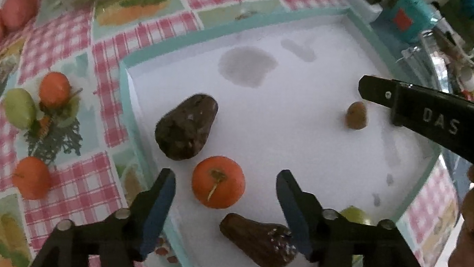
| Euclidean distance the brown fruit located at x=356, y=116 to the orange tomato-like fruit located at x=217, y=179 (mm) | 142 |
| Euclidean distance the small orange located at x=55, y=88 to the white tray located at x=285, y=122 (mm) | 219 |
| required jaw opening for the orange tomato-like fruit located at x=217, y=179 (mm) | 34 |
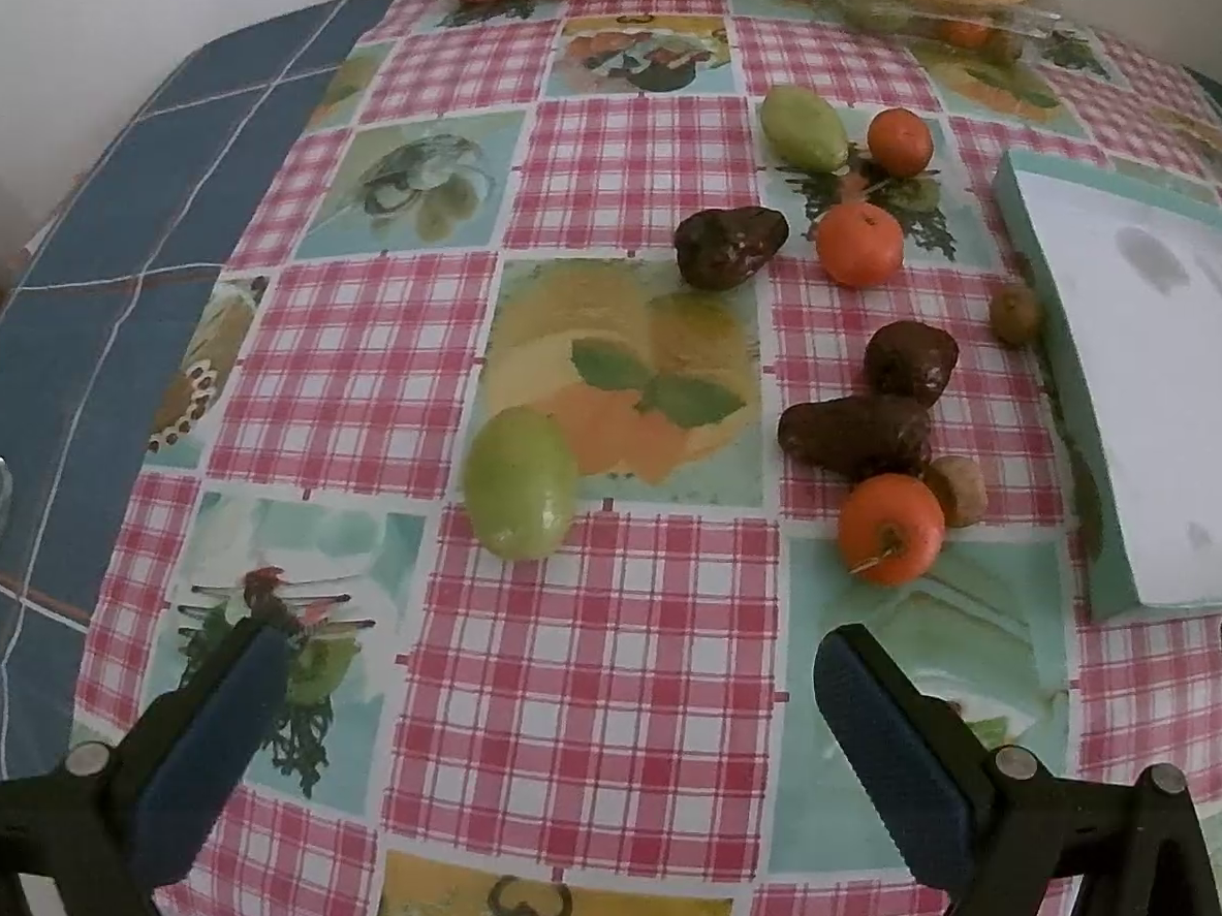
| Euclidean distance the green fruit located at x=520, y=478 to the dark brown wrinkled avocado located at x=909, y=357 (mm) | 147 |
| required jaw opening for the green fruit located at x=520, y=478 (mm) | 38 |
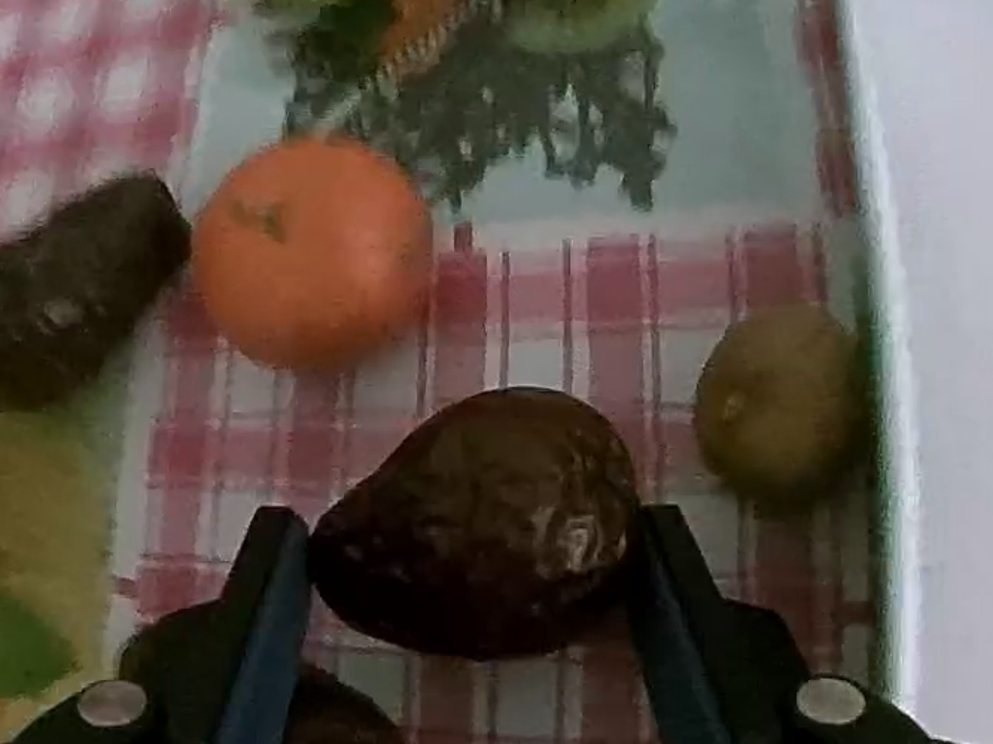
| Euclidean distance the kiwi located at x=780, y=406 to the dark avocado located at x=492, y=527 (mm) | 44 |
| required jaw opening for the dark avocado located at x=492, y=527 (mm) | 38 |
